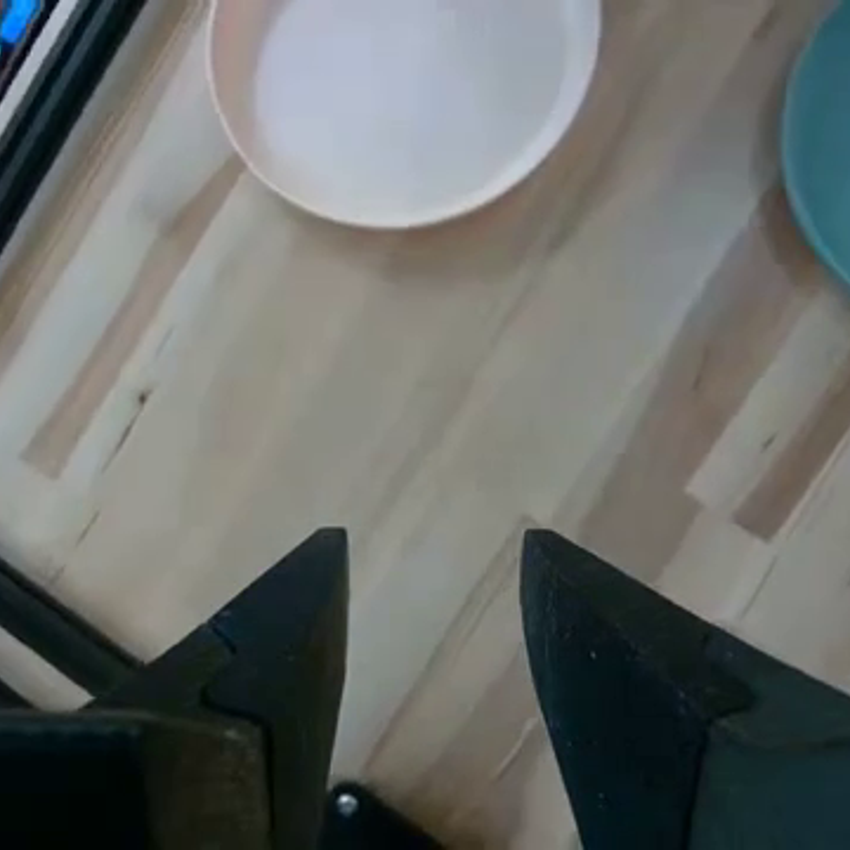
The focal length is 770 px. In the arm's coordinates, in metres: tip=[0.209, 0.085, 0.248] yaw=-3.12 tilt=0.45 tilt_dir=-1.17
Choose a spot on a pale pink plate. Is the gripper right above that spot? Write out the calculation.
Pale pink plate: pixel (402, 100)
Where the gripper would land: (496, 504)
Error right in the picture ≈ -0.043 m
Error up in the picture ≈ 0.199 m
Picture right, in the arm's axes = (cos(yaw), sin(yaw)) = (cos(-3.12), sin(-3.12)) = (-1.000, -0.022)
Picture up, in the arm's axes = (-sin(yaw), cos(yaw)) = (0.022, -1.000)
Move = error right × picture right + error up × picture up = -0.043 × (-1.000, -0.022) + 0.199 × (0.022, -1.000) = (0.047, -0.198) m
New position = tip + move = (0.209, 0.085) + (0.047, -0.198) = (0.256, -0.113) m
Length of the move = √(0.047² + (-0.198)²) = 0.204 m
Lined up (within 0.02 m)? 0.204 ≥ 0.02, so no
